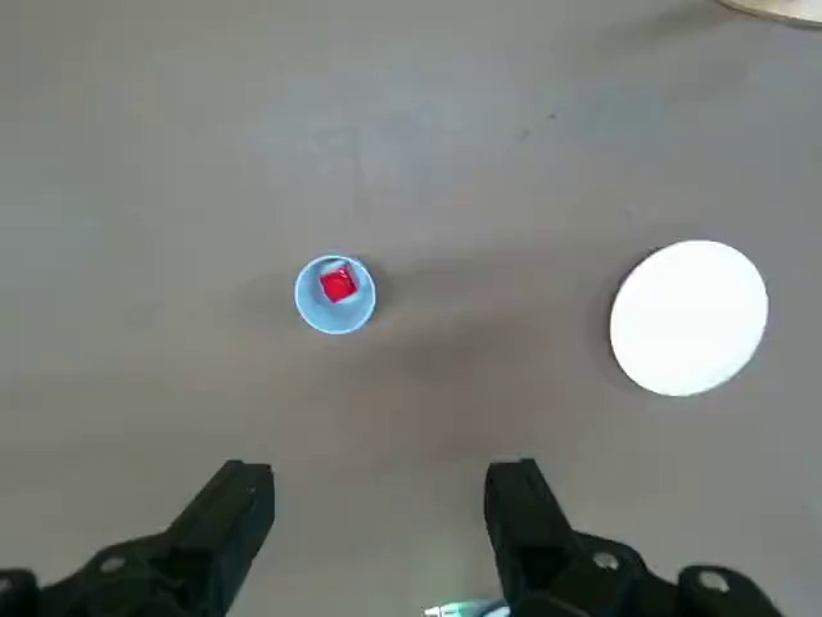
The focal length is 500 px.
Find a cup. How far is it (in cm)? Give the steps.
Position in the image: (328, 318)
Endpoints: (294, 294), (374, 294)
Apparent size = 374 - 294 = 80 px
Actual size ≈ 8.1 cm
Depth = focal length · actual size / apparent size = 500 · 8.1 / 80 = 50.6 cm
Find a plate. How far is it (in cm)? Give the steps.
Position in the image: (687, 316)
Endpoints: (630, 377), (748, 258)
Apparent size = √((748 - 630)² + (377 - 258)²) = 168 px
Actual size ≈ 18.6 cm
Depth = focal length · actual size / apparent size = 500 · 18.6 / 168 = 55.4 cm
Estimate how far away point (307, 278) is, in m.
0.50
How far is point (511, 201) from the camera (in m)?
0.54
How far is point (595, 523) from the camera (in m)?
0.65
